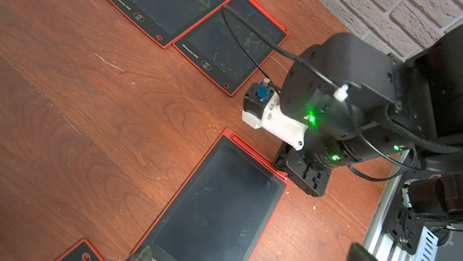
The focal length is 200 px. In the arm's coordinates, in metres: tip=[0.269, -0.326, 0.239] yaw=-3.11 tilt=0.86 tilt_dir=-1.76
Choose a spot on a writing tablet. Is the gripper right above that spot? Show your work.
Writing tablet: at (207, 45)
Spot straight below the gripper: (215, 227)
Error right in the picture ≈ -0.035 m
Error up in the picture ≈ 0.302 m
Picture right, in the arm's axes = (cos(yaw), sin(yaw)) = (cos(-3.11), sin(-3.11)) = (-1.000, -0.032)
Picture up, in the arm's axes = (-sin(yaw), cos(yaw)) = (0.032, -1.000)
Move = error right * picture right + error up * picture up = -0.035 * (-1.000, -0.032) + 0.302 * (0.032, -1.000) = (0.045, -0.301) m
New position = tip + move = (0.269, -0.326) + (0.045, -0.301) = (0.314, -0.627) m
Distance to move = sqrt(0.045^2 + (-0.301)^2) = 0.304 m
Lined up (within 0.02 m)? 0.304 >= 0.02, so no
